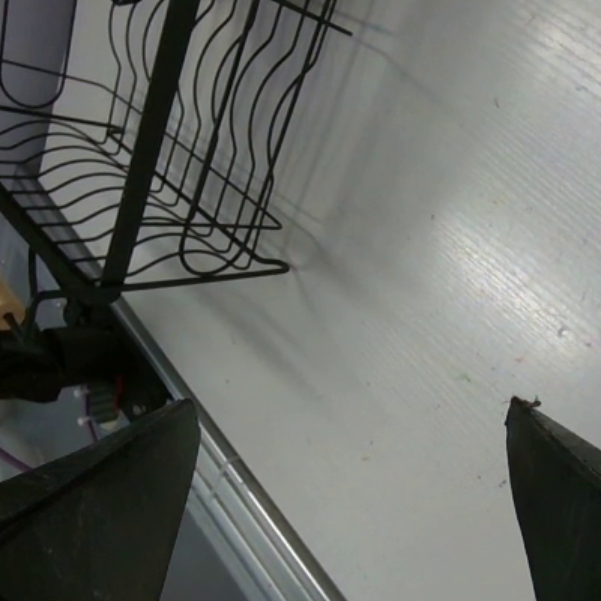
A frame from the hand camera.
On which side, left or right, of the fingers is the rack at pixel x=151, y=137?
left
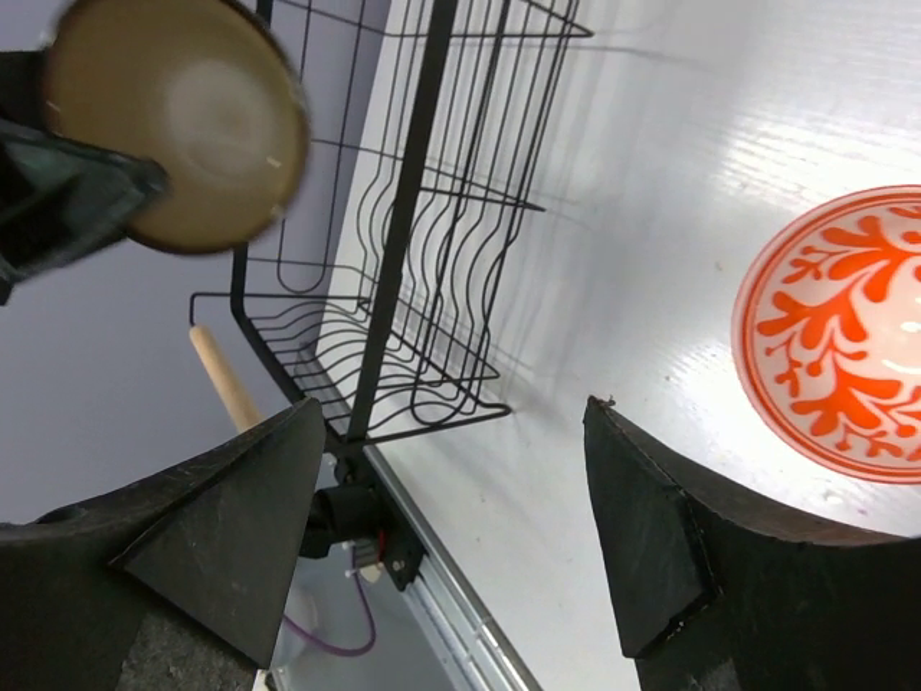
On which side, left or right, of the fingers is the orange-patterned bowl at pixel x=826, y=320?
right
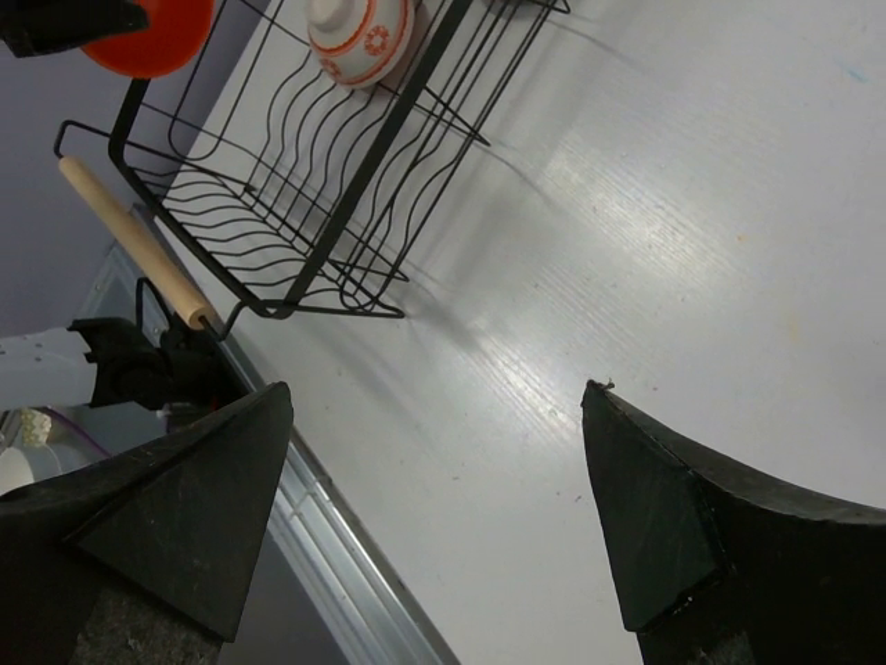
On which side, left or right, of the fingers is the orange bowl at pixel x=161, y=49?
left
